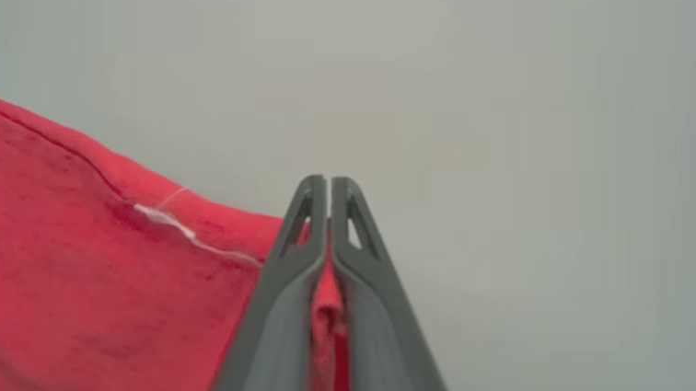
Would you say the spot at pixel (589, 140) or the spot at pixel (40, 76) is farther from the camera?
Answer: spot at pixel (40, 76)
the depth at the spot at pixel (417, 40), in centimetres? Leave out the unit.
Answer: 31.4
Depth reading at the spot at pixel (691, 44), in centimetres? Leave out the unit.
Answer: 26.2
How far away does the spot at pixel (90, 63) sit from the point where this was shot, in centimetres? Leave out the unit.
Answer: 45.6
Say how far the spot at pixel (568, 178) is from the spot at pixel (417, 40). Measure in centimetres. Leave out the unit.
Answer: 14.1
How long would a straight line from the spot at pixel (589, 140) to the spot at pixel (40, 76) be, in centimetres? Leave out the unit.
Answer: 56.6
